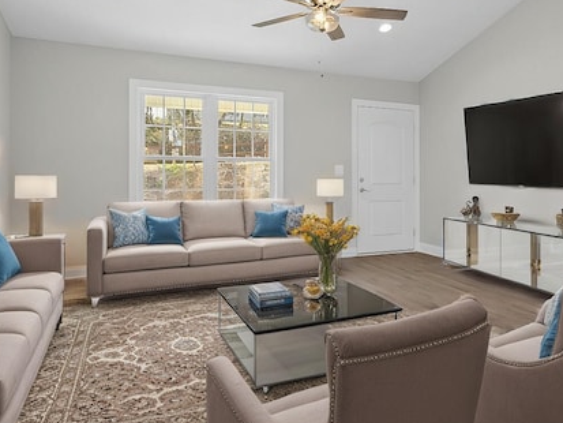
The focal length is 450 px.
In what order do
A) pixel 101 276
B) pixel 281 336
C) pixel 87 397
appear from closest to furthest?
pixel 87 397 → pixel 281 336 → pixel 101 276

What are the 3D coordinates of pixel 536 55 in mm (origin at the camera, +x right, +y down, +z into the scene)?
(2725, -1671, 4456)

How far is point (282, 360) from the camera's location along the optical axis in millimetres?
2766

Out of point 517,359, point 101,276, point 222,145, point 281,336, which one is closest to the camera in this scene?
point 517,359

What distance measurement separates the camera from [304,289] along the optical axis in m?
3.02

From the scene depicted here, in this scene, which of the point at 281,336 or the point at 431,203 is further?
the point at 431,203

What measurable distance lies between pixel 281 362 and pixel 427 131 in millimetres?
4693

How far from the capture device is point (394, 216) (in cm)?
654

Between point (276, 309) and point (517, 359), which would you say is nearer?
point (517, 359)

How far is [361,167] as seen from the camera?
6350 millimetres

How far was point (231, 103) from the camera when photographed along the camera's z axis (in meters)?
5.86

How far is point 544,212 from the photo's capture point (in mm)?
4485

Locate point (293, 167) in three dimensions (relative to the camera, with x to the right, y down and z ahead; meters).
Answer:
(0.18, -0.60, 6.06)

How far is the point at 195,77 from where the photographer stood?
5.64m

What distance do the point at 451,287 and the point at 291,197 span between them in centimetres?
243

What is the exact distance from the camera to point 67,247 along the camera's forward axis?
5.38 m

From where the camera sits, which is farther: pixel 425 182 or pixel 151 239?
pixel 425 182

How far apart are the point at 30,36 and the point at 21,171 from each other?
1.42 meters

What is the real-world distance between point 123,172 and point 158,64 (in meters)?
1.33

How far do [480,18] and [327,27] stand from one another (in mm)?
2775

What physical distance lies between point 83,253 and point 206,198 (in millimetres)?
1453

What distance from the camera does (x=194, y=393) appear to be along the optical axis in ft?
8.35

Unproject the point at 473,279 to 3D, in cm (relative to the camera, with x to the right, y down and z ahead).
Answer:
(216, 76, 488)
